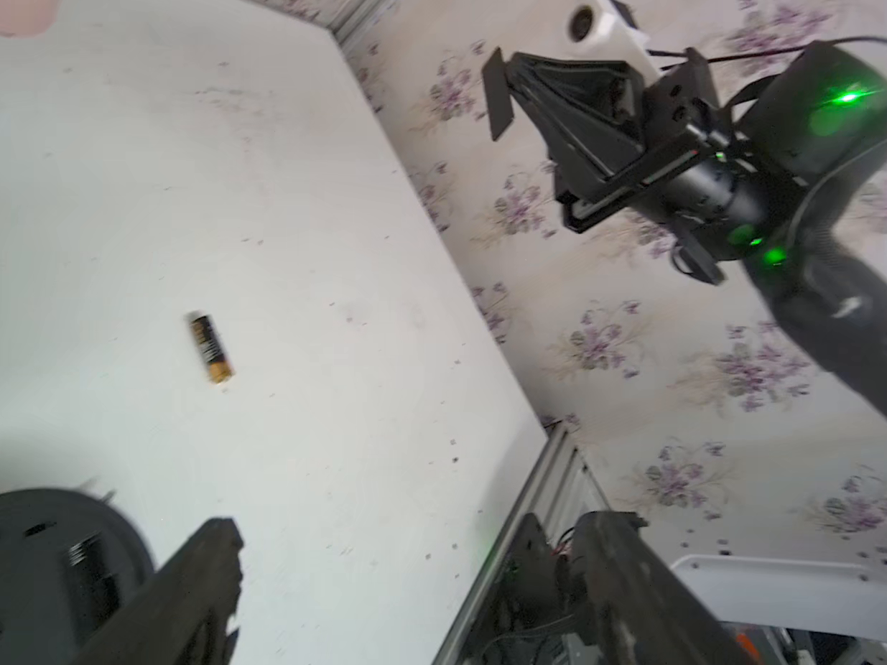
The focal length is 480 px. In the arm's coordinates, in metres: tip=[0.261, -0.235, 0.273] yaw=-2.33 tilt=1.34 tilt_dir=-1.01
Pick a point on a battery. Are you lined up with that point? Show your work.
Battery: pixel (211, 350)
Where the gripper would land if it went straight down: (42, 650)
Error right in the image ≈ 0.044 m
Error up in the image ≈ 0.181 m
Image right, in the arm's axes = (cos(yaw), sin(yaw)) = (cos(-2.33), sin(-2.33)) = (-0.688, -0.725)
Image up, in the arm's axes = (-sin(yaw), cos(yaw)) = (0.725, -0.688)
Move = error right · image right + error up · image up = 0.044 · (-0.688, -0.725) + 0.181 · (0.725, -0.688) = (0.101, -0.156) m
Target = tip + move = (0.261, -0.235) + (0.101, -0.156) = (0.362, -0.391) m
Length of the move = √(0.101² + (-0.156)²) = 0.186 m
Lined up (within 0.02 m)? 0.186 ≥ 0.02, so no
